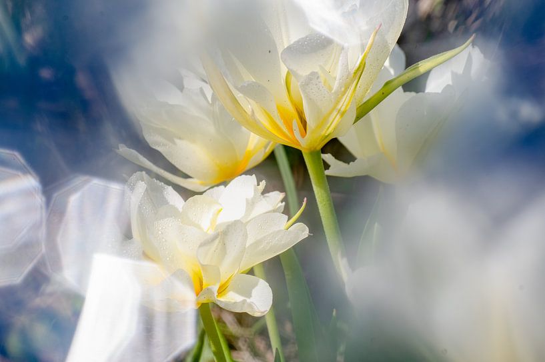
camera depth of the green stem at (325, 207) (centimetres): 44.2
camera-to-veined petal at (161, 171) distance (centimetres): 47.0
the translucent petal at (246, 295) z-depth (centimetres): 41.1
line length the green leaf at (407, 77) to the translucent petal at (246, 295) (centimetres): 12.9
